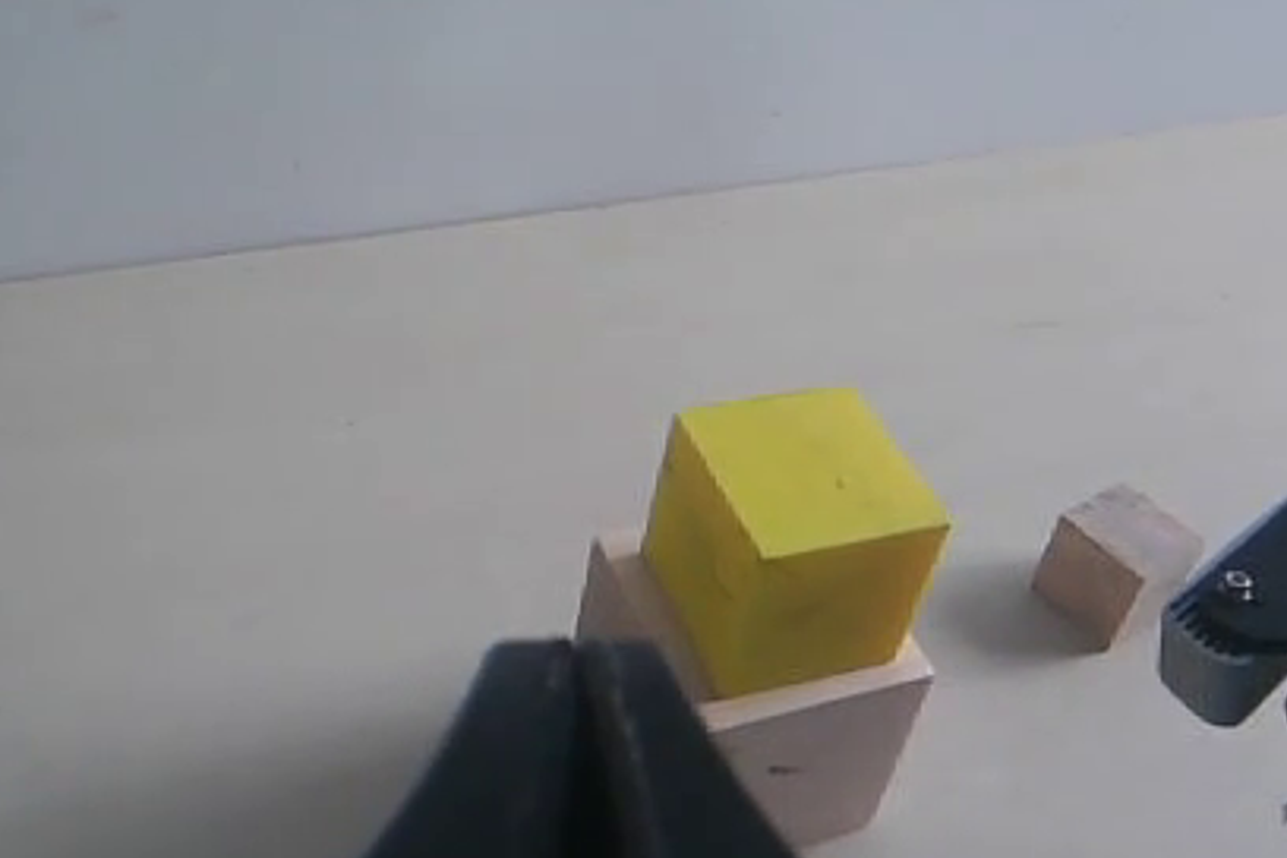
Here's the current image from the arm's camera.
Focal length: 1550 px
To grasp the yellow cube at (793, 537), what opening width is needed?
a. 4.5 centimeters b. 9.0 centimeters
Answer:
b.
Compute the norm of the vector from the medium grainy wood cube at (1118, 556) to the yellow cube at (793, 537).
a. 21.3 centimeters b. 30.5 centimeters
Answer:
a.
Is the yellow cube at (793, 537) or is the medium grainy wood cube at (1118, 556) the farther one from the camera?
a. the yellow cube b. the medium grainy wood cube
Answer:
b.
